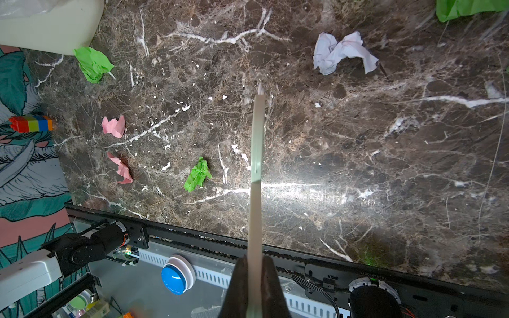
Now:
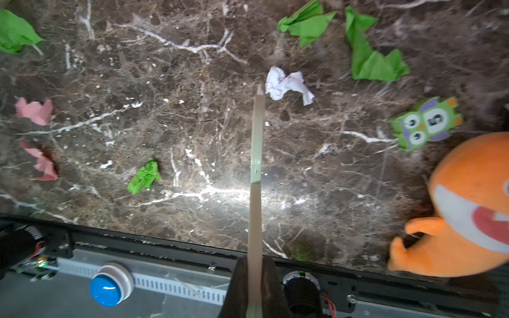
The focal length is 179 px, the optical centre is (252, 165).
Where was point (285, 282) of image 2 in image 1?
[351, 290]
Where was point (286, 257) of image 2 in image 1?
[351, 260]
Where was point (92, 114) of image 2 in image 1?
[152, 123]
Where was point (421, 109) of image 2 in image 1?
out of view
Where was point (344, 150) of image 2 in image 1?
[429, 123]
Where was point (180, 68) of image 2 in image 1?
[221, 63]
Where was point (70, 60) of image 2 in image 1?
[133, 78]
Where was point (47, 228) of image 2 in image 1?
[129, 222]
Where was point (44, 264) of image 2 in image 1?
[130, 252]
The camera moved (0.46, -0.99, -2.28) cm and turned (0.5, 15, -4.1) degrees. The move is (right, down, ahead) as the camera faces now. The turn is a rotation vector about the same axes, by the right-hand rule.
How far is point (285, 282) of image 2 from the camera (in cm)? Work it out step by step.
Match in image 1: (351, 290)
Lens distortion: small, but non-square pixels can throw off triangulation
Depth by eye ≈ 32.3 cm
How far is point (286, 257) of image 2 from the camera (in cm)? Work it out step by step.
Match in image 1: (351, 260)
Lens distortion: small, but non-square pixels can throw off triangulation
Depth by eye ≈ 33.2 cm
